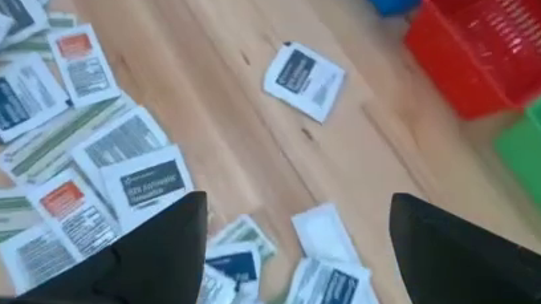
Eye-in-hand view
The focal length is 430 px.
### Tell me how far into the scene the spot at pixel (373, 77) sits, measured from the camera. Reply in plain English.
Close to 14.0 inches.

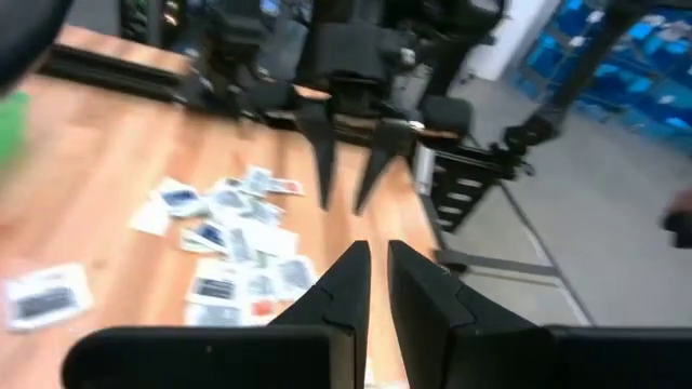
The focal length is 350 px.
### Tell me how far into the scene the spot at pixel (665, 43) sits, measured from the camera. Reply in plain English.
Close to 155.4 inches.

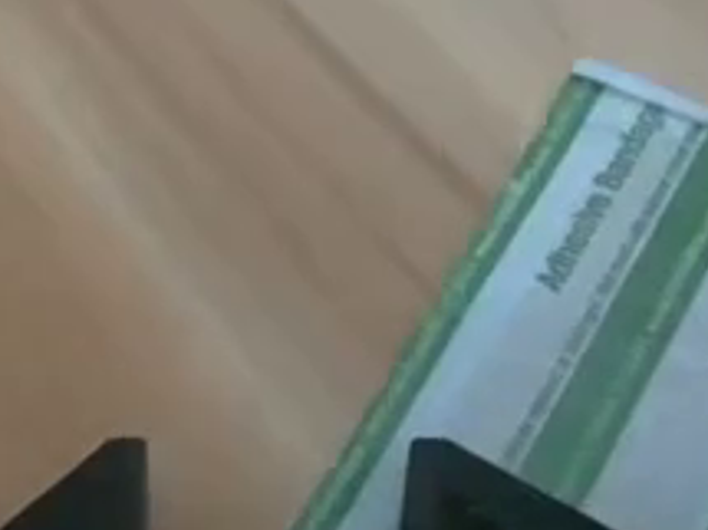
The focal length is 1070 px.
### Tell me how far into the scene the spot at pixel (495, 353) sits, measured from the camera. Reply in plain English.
Close to 3.3 inches.

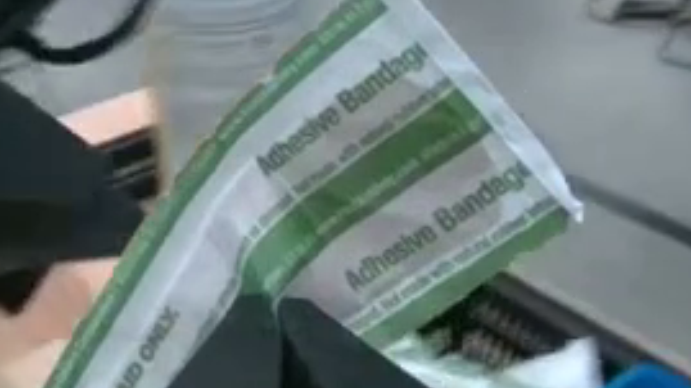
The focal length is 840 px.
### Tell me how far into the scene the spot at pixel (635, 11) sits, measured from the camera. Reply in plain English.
Close to 135.2 inches.

